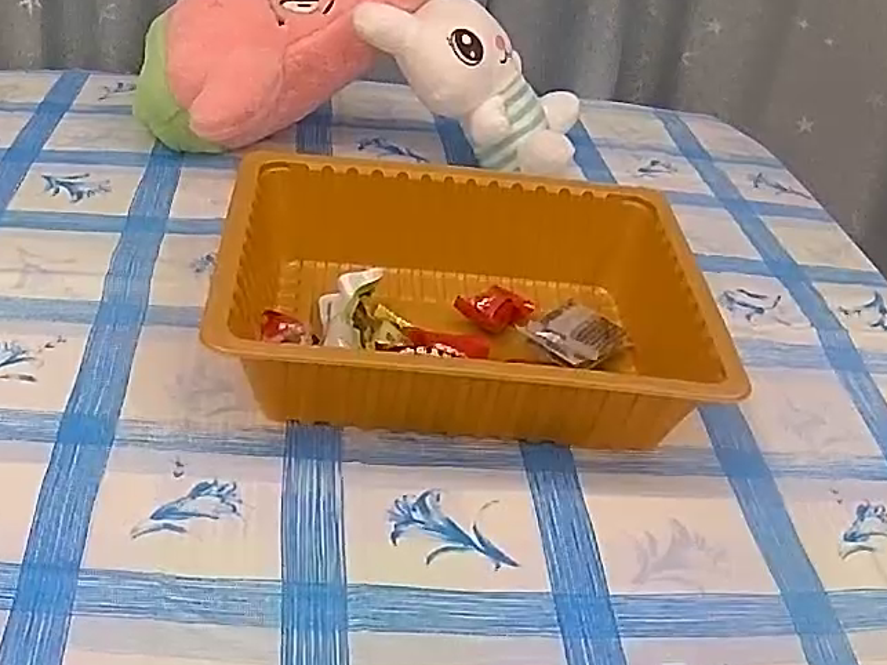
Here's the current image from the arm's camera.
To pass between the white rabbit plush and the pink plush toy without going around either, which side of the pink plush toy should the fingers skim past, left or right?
Right
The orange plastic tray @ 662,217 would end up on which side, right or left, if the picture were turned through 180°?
Left
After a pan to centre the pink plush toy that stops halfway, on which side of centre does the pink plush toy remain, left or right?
Left
